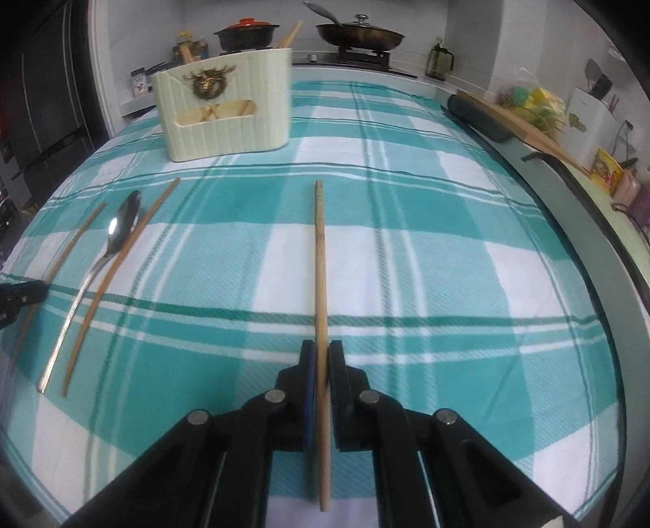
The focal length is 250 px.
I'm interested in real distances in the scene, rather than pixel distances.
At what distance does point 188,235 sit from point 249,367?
0.118 meters

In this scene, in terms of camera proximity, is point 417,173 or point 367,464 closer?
point 367,464

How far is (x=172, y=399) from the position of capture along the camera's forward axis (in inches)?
4.12

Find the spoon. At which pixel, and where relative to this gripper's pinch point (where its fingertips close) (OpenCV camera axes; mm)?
[122,227], offset (-175, -83, 34)

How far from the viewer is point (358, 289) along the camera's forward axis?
15.1 cm

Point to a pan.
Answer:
(359, 34)

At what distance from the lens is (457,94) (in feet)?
1.302

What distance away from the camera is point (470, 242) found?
182 millimetres

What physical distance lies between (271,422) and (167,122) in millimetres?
312

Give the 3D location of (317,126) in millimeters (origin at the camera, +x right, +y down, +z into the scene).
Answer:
(-5, -227, 315)

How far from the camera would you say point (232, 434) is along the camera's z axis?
5.3 centimetres

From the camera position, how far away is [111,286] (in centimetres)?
14.1

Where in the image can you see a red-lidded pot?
[245, 34]

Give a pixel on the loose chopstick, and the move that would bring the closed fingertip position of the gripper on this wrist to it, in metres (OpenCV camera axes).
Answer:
[116, 266], offset (-0.167, -0.049, 0.023)

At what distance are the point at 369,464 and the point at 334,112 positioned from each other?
46.5 centimetres

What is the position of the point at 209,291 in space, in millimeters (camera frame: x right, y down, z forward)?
(-70, 6, 146)

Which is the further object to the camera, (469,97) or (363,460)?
(469,97)

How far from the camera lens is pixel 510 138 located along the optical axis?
0.263m

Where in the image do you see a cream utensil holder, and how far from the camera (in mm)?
(227,109), 208 mm

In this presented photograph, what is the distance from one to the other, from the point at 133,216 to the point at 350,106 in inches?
16.82

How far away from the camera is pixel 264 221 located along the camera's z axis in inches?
7.30

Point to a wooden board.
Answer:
(528, 130)

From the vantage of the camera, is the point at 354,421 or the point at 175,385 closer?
the point at 354,421
